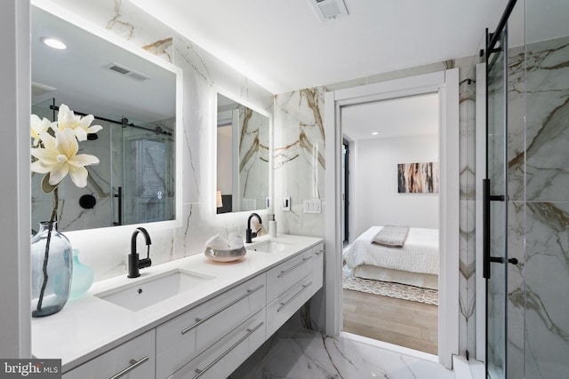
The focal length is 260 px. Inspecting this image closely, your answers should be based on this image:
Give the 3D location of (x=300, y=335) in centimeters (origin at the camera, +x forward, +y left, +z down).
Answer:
(234, -14, 131)

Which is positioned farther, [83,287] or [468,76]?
[468,76]

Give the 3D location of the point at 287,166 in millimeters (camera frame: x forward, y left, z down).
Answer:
(2566, -31, -227)

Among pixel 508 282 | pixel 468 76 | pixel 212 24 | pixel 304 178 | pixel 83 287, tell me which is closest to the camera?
pixel 83 287

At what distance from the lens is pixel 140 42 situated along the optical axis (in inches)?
55.2

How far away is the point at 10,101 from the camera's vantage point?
15.1 inches

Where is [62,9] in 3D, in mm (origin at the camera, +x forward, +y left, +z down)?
(1110, 943, -767)

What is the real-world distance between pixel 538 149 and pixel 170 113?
6.12 ft

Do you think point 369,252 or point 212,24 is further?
point 369,252

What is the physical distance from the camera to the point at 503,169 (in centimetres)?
132

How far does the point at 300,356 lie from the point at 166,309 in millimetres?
1503

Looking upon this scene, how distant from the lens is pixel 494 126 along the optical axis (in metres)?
1.47

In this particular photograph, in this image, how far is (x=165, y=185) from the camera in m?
1.53

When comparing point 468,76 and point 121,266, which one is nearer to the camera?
point 121,266

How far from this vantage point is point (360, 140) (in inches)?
239

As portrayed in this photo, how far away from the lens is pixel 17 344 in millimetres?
385

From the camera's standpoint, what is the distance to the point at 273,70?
213cm

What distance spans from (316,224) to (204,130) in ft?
4.22

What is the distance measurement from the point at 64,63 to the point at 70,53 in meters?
0.06

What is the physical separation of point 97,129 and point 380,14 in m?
1.54

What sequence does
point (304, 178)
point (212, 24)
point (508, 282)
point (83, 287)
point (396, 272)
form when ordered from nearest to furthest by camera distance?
point (83, 287), point (508, 282), point (212, 24), point (304, 178), point (396, 272)

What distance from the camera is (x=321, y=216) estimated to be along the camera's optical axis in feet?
7.87

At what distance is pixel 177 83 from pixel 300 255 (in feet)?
4.58
